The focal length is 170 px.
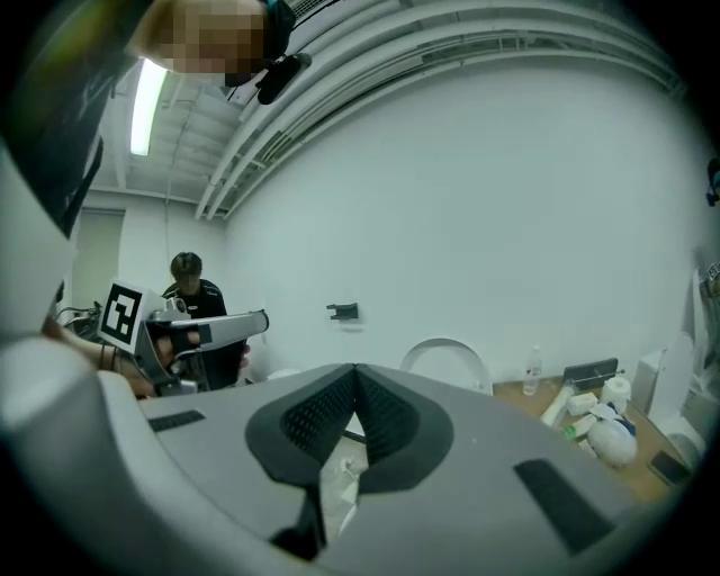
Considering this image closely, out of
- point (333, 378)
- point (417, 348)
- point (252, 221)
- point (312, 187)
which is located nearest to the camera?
point (333, 378)

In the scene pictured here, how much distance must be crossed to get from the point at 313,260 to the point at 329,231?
0.237 metres

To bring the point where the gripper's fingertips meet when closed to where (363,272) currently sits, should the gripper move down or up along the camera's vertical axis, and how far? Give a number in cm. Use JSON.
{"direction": "up", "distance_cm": 11.3}

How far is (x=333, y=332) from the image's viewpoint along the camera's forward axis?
3.640 ft

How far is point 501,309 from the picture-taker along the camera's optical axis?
623 mm

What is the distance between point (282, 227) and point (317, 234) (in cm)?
43.9

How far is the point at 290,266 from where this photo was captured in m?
1.306

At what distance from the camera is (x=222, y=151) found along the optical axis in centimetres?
111.1

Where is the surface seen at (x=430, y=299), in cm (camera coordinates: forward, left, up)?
(79.0, -35.1, -8.1)

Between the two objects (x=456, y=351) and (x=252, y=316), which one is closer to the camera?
(x=252, y=316)

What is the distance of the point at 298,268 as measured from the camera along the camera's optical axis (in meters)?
1.258

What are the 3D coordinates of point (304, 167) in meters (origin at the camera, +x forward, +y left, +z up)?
(1.211, 0.447, 0.961)

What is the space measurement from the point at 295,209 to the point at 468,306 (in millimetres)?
1358

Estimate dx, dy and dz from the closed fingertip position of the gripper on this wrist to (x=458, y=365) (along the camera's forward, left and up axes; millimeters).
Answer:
(415, -364, -239)

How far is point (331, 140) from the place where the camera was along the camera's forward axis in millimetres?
1064

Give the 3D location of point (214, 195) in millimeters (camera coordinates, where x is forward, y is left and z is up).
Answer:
(1590, 1787, 1093)

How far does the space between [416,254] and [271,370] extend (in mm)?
1786

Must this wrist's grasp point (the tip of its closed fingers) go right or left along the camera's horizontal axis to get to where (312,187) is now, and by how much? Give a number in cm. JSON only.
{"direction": "left", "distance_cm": 34.3}

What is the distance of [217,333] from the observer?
0.448 feet

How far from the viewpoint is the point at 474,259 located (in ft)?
2.228

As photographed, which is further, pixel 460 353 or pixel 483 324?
pixel 483 324

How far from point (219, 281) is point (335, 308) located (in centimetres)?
207.8

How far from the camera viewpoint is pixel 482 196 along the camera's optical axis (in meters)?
0.638

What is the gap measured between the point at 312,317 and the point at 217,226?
2.207 m

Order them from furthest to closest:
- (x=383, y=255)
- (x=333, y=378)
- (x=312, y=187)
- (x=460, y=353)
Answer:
(x=312, y=187), (x=383, y=255), (x=460, y=353), (x=333, y=378)

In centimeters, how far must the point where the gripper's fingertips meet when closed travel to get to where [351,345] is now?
99.5
